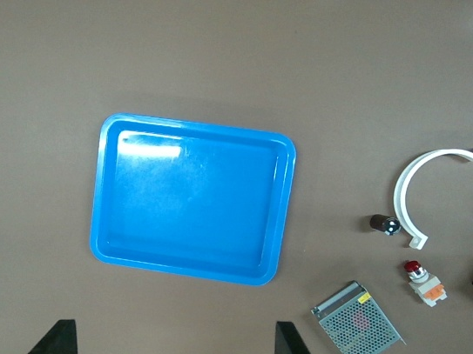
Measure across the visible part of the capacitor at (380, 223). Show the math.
Real size ≈ 5.2 cm
Edge pixels: (369, 220), (401, 229)
Size in the image = sqrt((401 - 369)^2 + (229 - 220)^2) = 33 px
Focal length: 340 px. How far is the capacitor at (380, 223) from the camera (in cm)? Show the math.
Distance = focal length * real size / size in the image = 340 * 5.2 / 33 = 53.6 cm
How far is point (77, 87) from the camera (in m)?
0.593
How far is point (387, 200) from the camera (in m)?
0.590
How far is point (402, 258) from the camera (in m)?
0.602
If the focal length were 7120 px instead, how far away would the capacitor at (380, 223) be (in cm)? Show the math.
Distance = focal length * real size / size in the image = 7120 * 5.2 / 33 = 1121.9 cm
